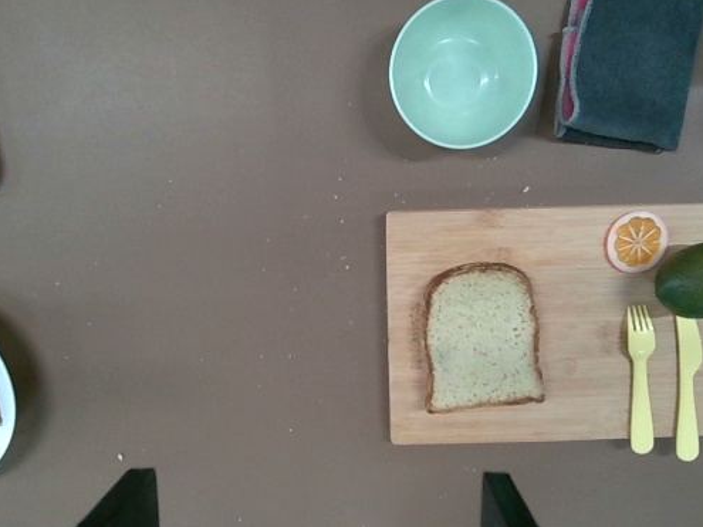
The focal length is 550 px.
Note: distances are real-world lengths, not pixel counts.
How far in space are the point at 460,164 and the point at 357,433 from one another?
29.5cm

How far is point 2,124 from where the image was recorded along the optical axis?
524mm

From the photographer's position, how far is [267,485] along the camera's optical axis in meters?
0.589

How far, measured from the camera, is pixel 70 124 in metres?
0.522

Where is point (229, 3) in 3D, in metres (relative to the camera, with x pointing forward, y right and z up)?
(0.497, -0.108, 0.231)

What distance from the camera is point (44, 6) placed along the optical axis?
0.503m

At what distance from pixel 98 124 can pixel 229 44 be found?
144 mm

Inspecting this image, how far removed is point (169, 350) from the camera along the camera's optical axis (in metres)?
0.563

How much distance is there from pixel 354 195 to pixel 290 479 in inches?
12.30

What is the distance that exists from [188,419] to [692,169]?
1.831 feet

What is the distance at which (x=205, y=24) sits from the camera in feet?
1.644

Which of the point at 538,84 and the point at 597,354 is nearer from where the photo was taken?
the point at 538,84

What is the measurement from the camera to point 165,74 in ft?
1.674

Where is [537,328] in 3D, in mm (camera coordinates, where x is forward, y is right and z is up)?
(518, 177, -62)

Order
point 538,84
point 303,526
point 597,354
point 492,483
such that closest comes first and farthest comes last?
1. point 492,483
2. point 538,84
3. point 597,354
4. point 303,526

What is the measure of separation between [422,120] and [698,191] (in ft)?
0.898

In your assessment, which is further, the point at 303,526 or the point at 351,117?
the point at 303,526

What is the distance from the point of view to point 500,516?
0.123 m

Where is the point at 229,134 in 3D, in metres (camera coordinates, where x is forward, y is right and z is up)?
(0.519, -0.114, 0.120)

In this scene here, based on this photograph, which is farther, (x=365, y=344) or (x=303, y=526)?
(x=303, y=526)

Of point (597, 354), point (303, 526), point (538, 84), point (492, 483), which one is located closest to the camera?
point (492, 483)

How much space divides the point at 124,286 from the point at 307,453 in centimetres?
25.7

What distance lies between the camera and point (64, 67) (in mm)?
512
